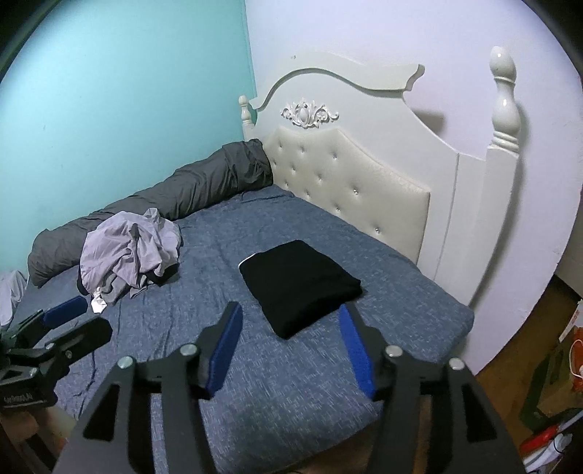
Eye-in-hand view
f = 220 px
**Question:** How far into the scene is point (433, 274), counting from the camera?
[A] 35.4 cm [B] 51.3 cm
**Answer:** B

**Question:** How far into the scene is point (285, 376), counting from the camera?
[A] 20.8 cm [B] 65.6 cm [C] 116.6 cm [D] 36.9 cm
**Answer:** D

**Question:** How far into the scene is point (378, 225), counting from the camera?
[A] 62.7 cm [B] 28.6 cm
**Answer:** A

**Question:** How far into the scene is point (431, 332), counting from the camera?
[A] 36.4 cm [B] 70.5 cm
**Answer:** A

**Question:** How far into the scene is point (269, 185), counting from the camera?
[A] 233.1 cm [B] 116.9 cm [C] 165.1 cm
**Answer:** B

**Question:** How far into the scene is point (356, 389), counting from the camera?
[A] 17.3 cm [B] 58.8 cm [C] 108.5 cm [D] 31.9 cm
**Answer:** D

